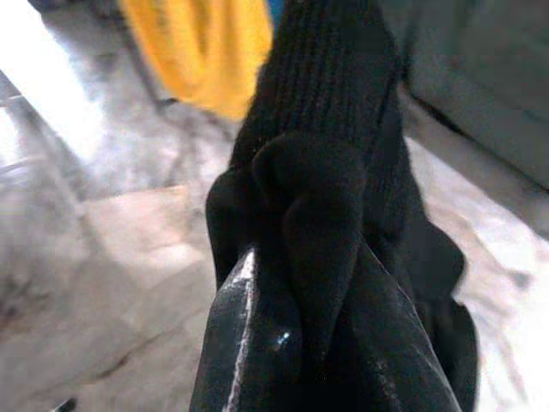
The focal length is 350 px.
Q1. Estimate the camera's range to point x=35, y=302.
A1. About 82.8 cm.

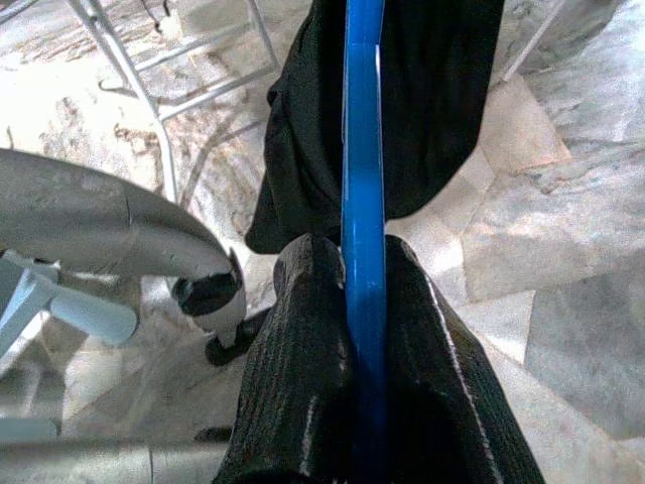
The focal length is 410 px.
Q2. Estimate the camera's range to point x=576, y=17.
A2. About 117.2 cm.

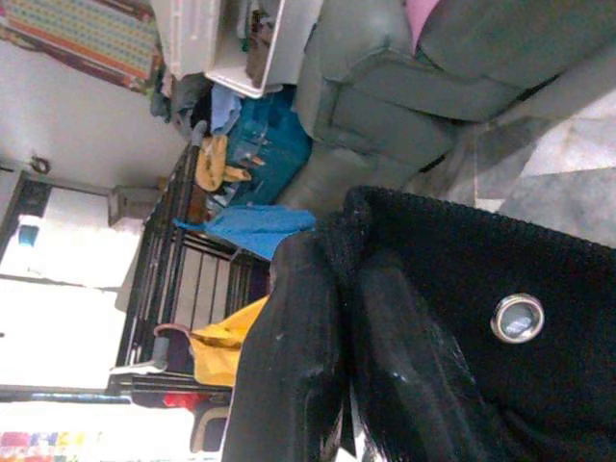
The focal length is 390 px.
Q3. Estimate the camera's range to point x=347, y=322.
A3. About 6.6 cm.

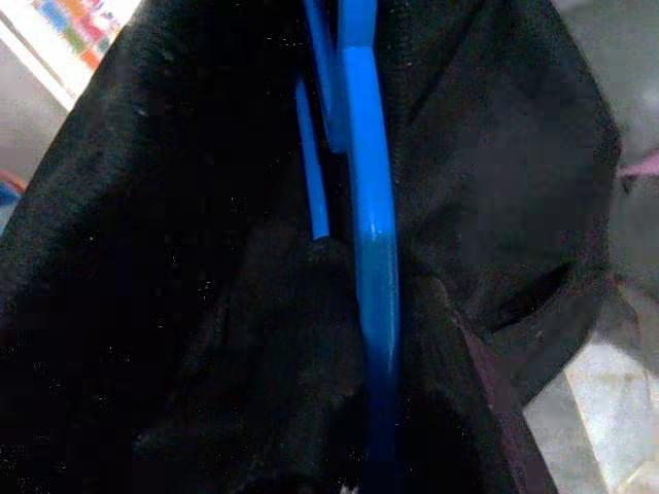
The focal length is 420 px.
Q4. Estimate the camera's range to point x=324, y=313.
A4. About 6.5 cm.

